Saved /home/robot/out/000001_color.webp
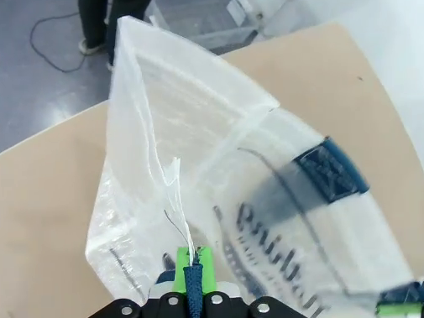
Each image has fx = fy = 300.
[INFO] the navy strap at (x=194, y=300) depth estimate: 10.6 cm
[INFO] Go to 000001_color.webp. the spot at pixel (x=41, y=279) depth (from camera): 30.9 cm
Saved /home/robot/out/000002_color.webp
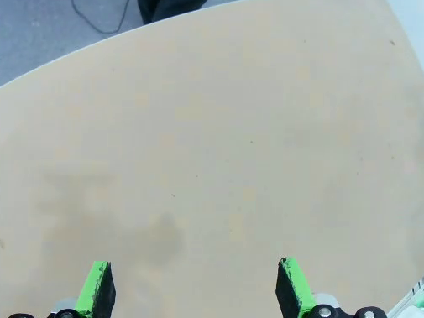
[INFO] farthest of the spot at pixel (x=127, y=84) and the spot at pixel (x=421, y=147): the spot at pixel (x=421, y=147)
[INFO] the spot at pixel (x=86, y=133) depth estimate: 34.8 cm
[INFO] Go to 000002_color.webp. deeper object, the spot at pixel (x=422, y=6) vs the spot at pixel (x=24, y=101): the spot at pixel (x=422, y=6)
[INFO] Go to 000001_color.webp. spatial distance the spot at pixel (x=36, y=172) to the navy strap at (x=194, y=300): 31.8 cm
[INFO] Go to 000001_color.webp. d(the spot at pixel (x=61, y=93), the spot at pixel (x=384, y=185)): 126.8 cm
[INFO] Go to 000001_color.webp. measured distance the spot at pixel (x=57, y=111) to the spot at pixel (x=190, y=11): 86.3 cm
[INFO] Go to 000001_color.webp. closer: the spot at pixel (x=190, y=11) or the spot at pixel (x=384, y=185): the spot at pixel (x=384, y=185)
